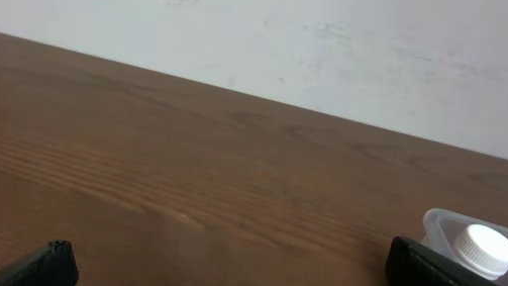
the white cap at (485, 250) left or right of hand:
Right
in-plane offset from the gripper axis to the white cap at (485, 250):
Right by 0.17 m, down by 0.08 m
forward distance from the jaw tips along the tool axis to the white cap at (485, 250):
0.08 m
